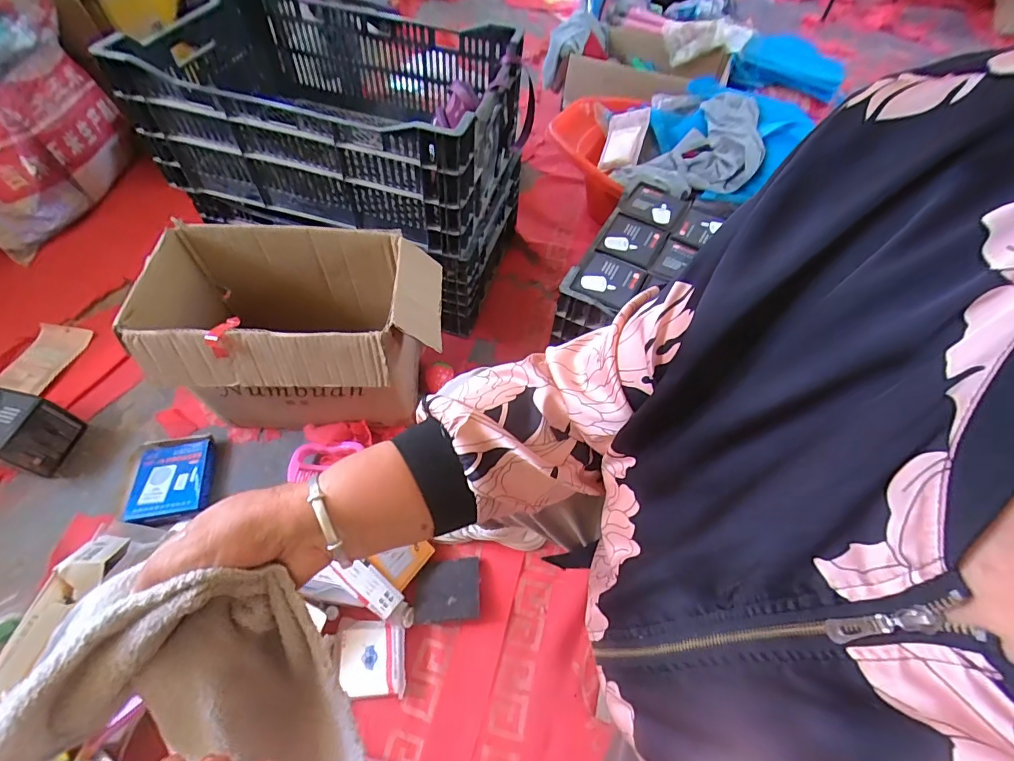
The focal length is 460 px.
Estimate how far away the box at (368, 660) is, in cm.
66.4
